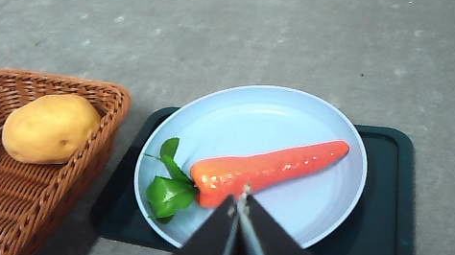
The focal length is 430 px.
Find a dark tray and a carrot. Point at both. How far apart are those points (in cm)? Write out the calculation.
Dark tray: at (369, 250), depth: about 32.8 cm
Carrot: at (219, 176), depth: about 34.6 cm
Gap in the image plane: about 12.6 cm
Depth gap = 34.6 - 32.8 = 1.8 cm
Total distance = sqrt(gap in the image plane^2 + depth gap^2) = sqrt(12.6^2 + 1.8^2) = 12.7 cm
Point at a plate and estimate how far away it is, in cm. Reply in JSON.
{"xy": [251, 119], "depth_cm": 43.6}
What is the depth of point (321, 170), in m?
0.38
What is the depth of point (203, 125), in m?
0.43
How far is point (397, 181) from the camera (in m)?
0.37
